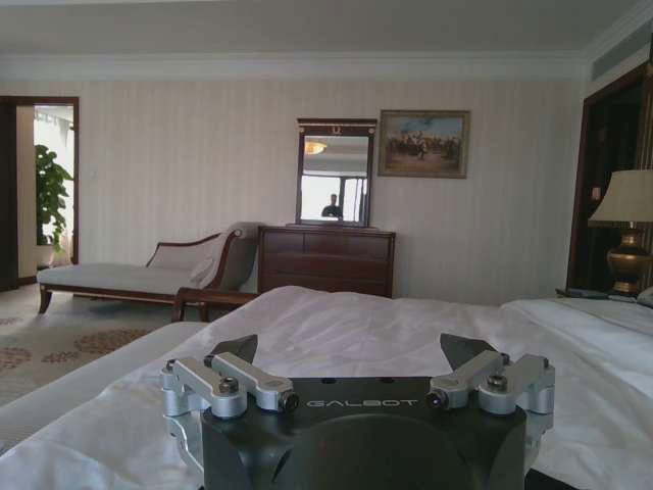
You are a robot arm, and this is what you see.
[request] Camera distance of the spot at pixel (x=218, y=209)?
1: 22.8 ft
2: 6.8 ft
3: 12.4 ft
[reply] 3
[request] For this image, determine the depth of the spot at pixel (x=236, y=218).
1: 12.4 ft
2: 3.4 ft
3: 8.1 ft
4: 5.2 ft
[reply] 1
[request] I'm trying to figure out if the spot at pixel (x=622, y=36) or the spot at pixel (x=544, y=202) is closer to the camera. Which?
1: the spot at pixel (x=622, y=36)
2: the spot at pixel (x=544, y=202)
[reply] 1
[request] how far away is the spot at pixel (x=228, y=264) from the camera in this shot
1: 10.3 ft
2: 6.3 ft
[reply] 1
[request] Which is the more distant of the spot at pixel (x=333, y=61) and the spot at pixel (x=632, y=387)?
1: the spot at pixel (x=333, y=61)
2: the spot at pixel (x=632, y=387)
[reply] 1
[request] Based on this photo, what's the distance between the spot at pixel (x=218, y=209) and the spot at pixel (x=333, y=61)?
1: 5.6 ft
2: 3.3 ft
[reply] 1
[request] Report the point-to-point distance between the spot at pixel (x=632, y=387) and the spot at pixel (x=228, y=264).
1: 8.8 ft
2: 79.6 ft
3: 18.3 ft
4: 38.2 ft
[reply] 1
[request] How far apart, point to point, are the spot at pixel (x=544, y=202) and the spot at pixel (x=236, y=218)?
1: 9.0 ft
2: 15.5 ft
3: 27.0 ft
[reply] 1
